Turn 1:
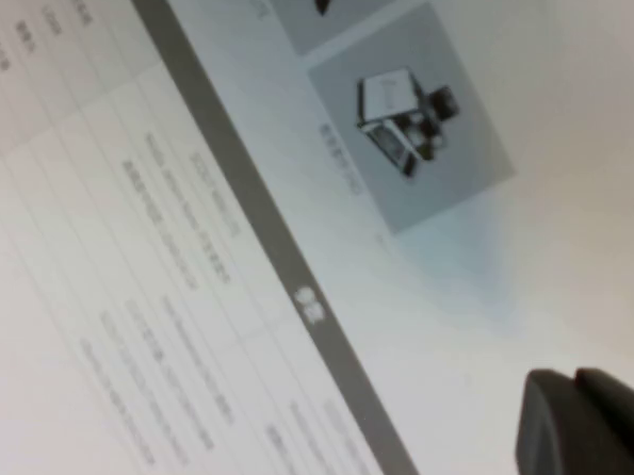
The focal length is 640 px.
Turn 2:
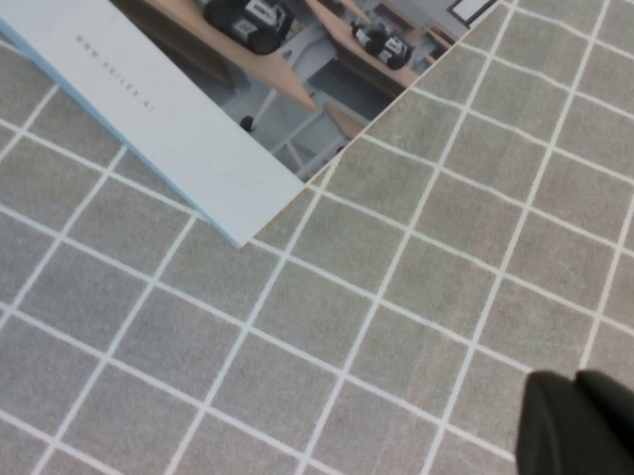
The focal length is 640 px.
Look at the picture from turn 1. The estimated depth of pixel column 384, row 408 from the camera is 5.5 inches.
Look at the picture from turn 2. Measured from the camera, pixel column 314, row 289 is 11.7 inches away.
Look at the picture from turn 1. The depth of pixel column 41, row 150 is 5.7 inches.
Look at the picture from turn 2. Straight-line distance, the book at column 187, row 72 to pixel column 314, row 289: 5.1 inches.
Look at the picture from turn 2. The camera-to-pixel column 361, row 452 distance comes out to 10.8 inches.
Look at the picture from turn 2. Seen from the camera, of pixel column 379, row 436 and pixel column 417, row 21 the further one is pixel column 417, row 21.
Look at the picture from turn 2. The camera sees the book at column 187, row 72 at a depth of 12.8 inches.
